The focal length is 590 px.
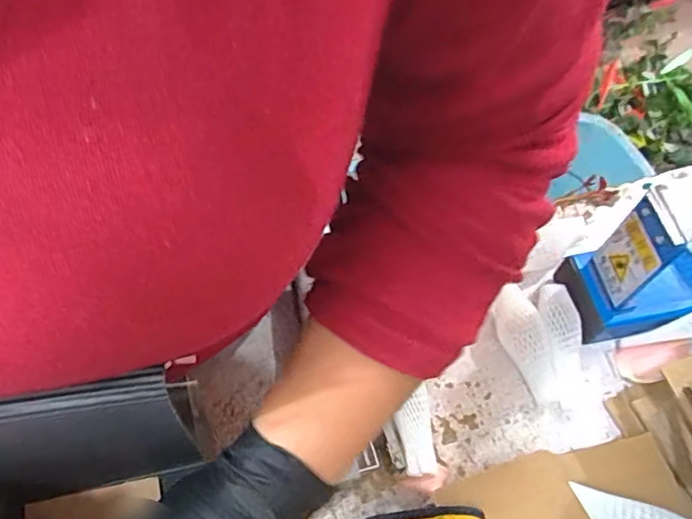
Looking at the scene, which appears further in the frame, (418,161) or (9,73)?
(418,161)

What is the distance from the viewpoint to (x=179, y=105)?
13.9 cm

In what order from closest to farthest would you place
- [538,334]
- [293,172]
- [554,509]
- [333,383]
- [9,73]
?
1. [9,73]
2. [293,172]
3. [333,383]
4. [554,509]
5. [538,334]

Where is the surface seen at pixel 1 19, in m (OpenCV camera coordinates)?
(-0.073, -0.050, 0.122)

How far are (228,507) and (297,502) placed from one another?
33 millimetres

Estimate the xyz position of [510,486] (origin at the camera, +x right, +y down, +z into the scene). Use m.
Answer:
(0.104, 0.148, 0.379)

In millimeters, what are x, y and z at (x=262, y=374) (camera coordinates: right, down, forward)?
(-63, 85, 420)

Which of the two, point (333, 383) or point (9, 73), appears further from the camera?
point (333, 383)

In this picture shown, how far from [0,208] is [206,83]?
0.186 ft

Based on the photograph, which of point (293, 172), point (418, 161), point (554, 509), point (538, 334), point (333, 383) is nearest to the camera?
point (293, 172)

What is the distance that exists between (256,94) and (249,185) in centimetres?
2.6

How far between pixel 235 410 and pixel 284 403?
0.490ft

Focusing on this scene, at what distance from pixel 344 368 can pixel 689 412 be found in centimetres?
22.7

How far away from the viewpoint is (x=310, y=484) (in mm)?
260

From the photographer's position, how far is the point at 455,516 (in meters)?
0.336

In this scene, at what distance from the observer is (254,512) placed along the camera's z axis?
0.845 ft

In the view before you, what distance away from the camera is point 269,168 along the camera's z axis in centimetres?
16.1

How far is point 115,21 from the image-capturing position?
12.9cm

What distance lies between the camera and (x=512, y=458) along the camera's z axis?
0.398 meters

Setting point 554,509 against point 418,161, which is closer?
point 418,161

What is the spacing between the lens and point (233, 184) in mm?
158

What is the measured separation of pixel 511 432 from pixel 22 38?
37.9cm

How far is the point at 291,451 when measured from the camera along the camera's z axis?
0.854 feet
